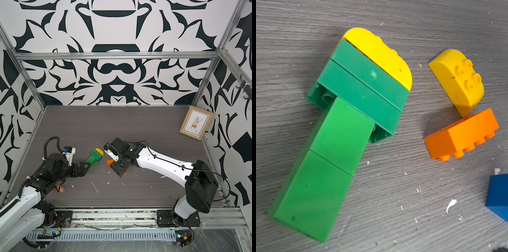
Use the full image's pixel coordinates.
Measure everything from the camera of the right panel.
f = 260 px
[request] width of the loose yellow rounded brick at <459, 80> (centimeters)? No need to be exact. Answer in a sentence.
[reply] Measured across, the loose yellow rounded brick at <459, 80> comes to 4 centimeters.
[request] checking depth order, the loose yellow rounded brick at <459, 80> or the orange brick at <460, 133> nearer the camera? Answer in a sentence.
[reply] Comparing how far the loose yellow rounded brick at <459, 80> and the orange brick at <460, 133> are from the camera, the nearer is the orange brick.
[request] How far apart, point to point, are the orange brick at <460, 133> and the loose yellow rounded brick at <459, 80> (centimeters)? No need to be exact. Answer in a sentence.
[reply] The estimated distance from the loose yellow rounded brick at <459, 80> to the orange brick at <460, 133> is 6 centimeters.
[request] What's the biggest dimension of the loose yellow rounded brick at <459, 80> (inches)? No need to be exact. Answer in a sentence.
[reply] The real-world length of the loose yellow rounded brick at <459, 80> comes to approximately 2 inches.
